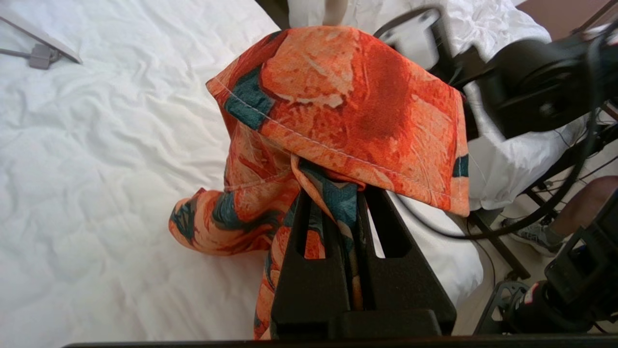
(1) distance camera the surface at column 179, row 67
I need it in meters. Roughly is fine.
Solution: Approx. 0.62 meters.
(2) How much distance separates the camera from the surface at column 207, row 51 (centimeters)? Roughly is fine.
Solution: Approx. 66 centimeters.
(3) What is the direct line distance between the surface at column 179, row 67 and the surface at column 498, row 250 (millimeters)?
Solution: Approx. 1600 millimeters.
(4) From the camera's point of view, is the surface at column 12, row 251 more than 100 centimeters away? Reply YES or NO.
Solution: NO.
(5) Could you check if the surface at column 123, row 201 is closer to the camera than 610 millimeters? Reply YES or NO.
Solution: YES.
